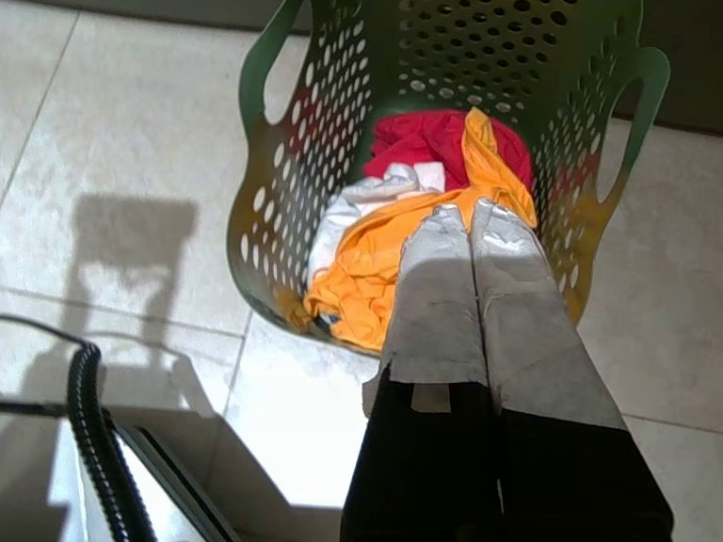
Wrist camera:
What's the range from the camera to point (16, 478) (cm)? Approx. 46.1 centimetres.
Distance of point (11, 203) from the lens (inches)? Approx. 30.7 inches.
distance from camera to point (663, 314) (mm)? Approx. 718 millimetres.
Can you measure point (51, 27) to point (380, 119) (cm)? Approx. 46.5 centimetres.
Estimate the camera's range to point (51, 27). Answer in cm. Approx. 84.0 centimetres.
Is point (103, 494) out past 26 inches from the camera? Nope.
